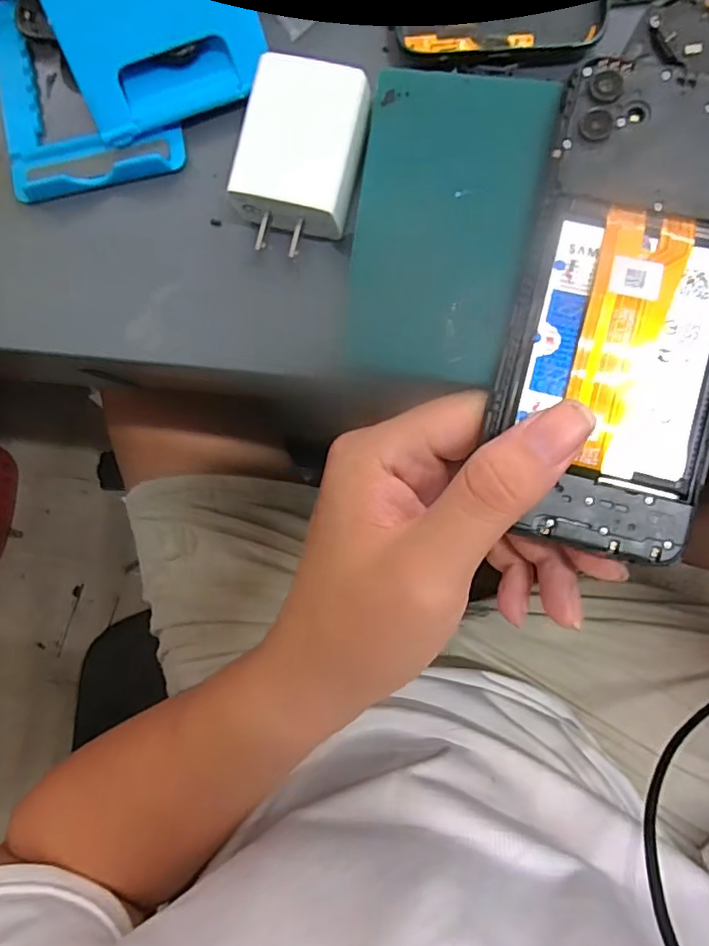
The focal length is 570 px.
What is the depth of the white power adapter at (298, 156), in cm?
20.6
